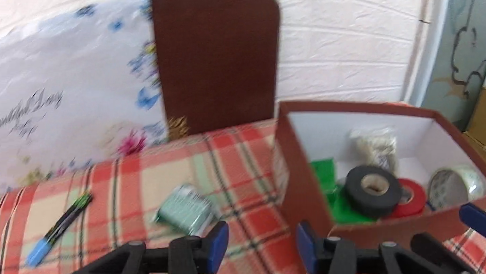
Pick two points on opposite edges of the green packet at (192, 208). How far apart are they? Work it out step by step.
Real size ≈ 4.9 cm
Edge pixels: (176, 230), (203, 195)
Apparent size = sqrt((203 - 176)^2 + (230 - 195)^2) = 44 px
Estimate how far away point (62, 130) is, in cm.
29.4
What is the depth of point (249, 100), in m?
0.43
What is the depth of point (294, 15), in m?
0.39
